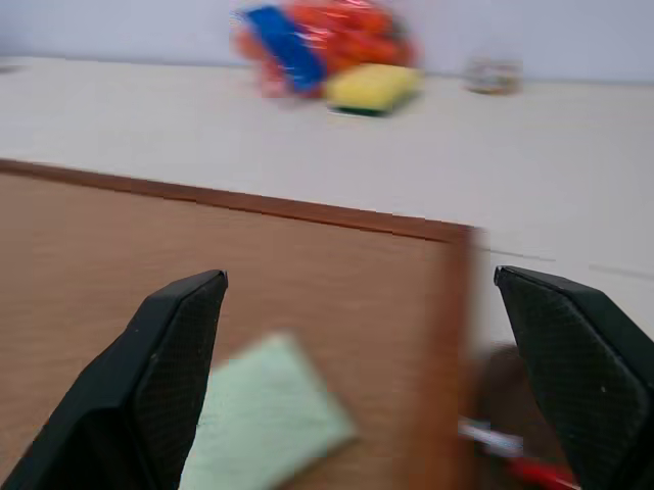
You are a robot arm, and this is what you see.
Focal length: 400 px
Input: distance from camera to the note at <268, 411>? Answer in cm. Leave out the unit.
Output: 14.2
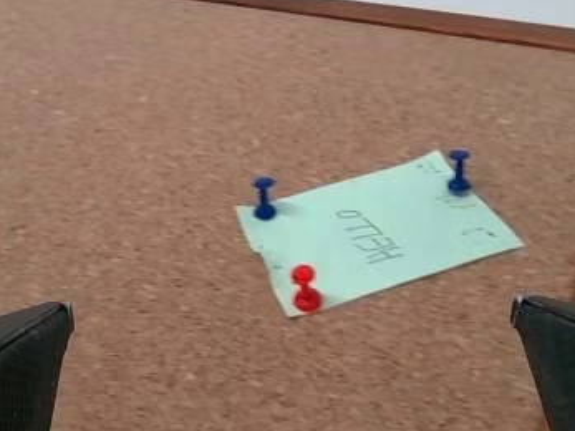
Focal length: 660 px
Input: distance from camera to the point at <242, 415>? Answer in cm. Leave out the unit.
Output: 15.6
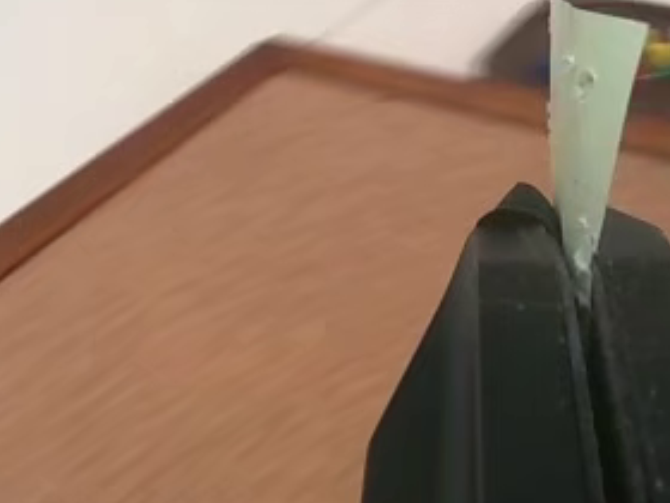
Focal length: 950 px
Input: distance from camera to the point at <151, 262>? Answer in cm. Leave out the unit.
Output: 26.4
